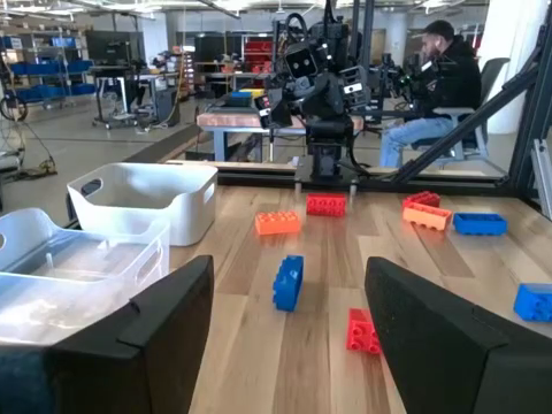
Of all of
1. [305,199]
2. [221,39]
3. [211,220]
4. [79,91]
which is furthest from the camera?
[79,91]

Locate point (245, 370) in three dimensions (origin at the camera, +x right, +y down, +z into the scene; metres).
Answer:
(-0.025, 0.136, 0.306)

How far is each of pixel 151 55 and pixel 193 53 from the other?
525 millimetres

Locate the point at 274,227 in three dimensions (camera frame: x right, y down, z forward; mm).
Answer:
(-3, 30, 548)

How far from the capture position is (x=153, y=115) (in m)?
4.620

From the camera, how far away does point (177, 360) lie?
70 millimetres

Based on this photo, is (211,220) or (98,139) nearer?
(211,220)

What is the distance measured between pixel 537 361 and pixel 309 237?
0.486 m

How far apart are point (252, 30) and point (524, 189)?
4.226 metres

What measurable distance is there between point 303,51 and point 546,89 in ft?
1.402

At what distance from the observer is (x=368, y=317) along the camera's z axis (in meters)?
0.327

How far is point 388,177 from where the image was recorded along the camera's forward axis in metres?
0.737

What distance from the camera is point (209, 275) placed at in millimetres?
94

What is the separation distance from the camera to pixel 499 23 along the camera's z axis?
3.662 metres

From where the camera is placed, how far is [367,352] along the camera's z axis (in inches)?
12.92

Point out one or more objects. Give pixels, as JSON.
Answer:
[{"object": "seated person", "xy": [445, 83]}]

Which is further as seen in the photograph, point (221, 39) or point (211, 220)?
point (221, 39)

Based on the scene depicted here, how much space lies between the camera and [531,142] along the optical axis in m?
0.673
